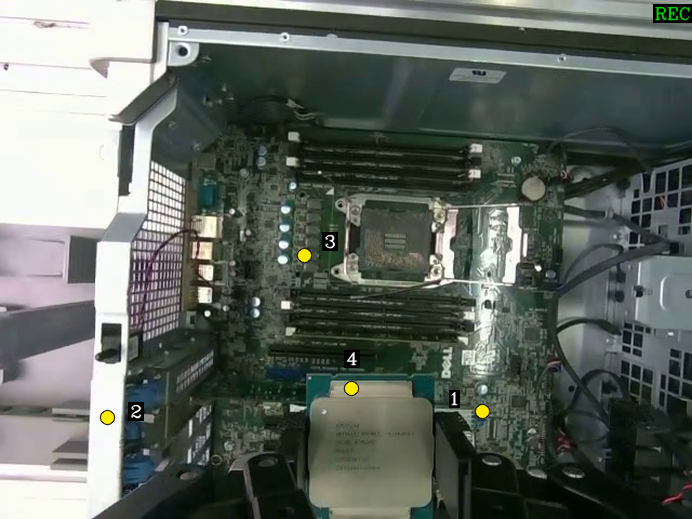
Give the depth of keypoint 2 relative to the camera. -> 20.6 centimetres.
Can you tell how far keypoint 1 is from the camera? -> That's 36.5 centimetres.
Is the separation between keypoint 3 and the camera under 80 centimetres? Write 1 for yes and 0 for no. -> 1
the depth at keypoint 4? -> Depth: 14.6 centimetres.
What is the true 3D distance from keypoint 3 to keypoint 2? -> Around 19.2 centimetres.
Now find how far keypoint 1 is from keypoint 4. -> roughly 26.1 centimetres
